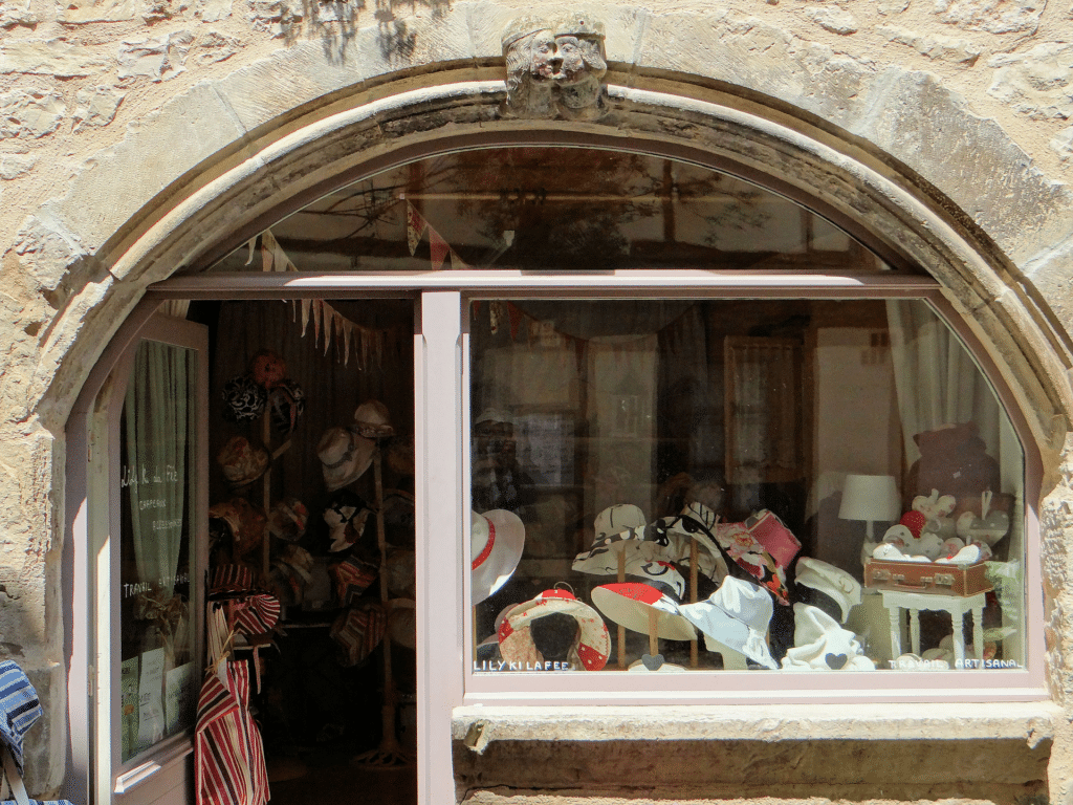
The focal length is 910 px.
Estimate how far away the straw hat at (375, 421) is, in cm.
528.9
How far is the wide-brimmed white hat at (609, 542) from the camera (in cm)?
349.6
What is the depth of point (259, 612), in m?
4.41
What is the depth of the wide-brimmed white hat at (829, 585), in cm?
348.0
